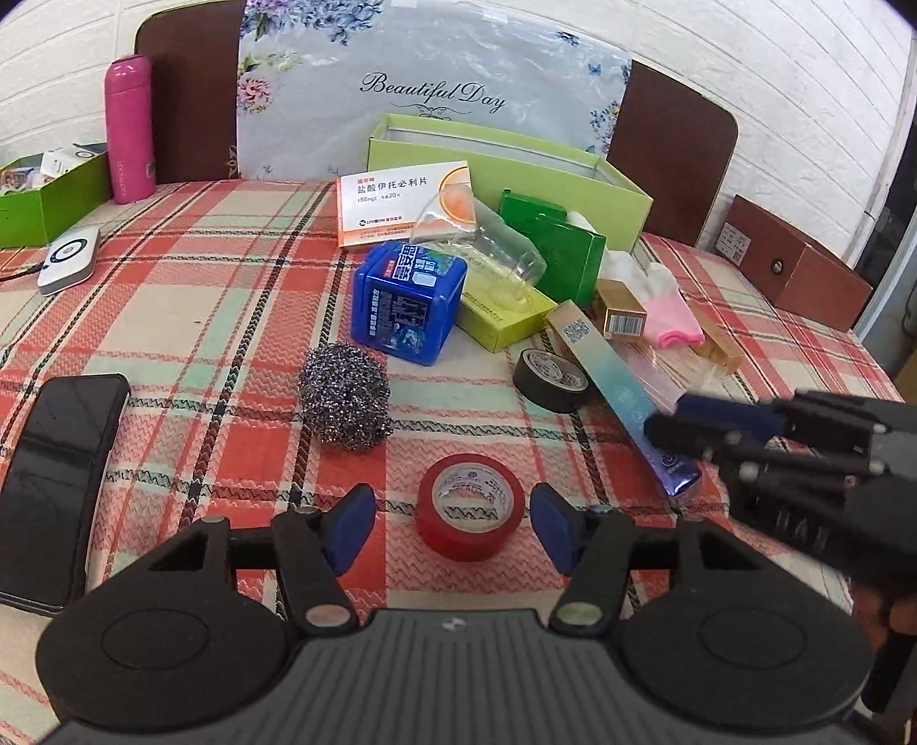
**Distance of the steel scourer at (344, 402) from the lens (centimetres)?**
17.6 cm

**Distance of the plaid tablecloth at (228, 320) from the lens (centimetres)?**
25.5 cm

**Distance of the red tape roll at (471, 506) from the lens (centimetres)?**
19.3 cm

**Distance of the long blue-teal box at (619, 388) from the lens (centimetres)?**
22.3 cm

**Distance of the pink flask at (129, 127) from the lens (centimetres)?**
32.3 cm

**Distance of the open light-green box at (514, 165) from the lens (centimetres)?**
33.7 cm

